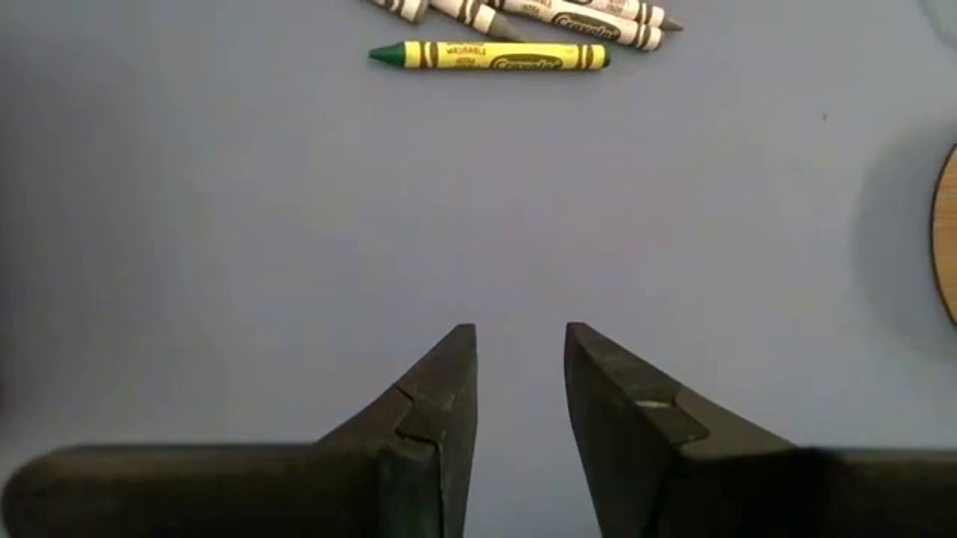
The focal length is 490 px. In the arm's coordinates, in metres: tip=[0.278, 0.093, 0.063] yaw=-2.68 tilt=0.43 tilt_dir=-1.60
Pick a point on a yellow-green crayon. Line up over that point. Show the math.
Yellow-green crayon: pixel (413, 54)
Going straight down, the gripper lands at: (467, 319)
Offset right in the image: about -0.019 m
Offset up in the image: about 0.093 m
Image right, in the arm's axes = (cos(yaw), sin(yaw)) = (cos(-2.68), sin(-2.68)) = (-0.895, -0.445)
Image up, in the arm's axes = (-sin(yaw), cos(yaw)) = (0.445, -0.895)
Move = offset right * image right + offset up * image up = -0.019 * (-0.895, -0.445) + 0.093 * (0.445, -0.895) = (0.058, -0.075) m
Goal = tip + move = (0.278, 0.093) + (0.058, -0.075) = (0.336, 0.018) m
Distance to move = sqrt(0.058^2 + (-0.075)^2) = 0.095 m
Already lined up (within 0.02 m)? 0.095 >= 0.02, so no
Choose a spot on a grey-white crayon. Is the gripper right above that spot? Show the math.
Grey-white crayon: pixel (500, 27)
Going straight down, the gripper lands at: (467, 319)
Offset right in the image: about 0.012 m
Offset up in the image: about 0.107 m
Image right, in the arm's axes = (cos(yaw), sin(yaw)) = (cos(-2.68), sin(-2.68)) = (-0.895, -0.445)
Image up, in the arm's axes = (-sin(yaw), cos(yaw)) = (0.445, -0.895)
Move = offset right * image right + offset up * image up = 0.012 * (-0.895, -0.445) + 0.107 * (0.445, -0.895) = (0.037, -0.101) m
Goal = tip + move = (0.278, 0.093) + (0.037, -0.101) = (0.315, -0.008) m
Distance to move = sqrt(0.037^2 + (-0.101)^2) = 0.108 m
Lined up (within 0.02 m)? 0.108 >= 0.02, so no
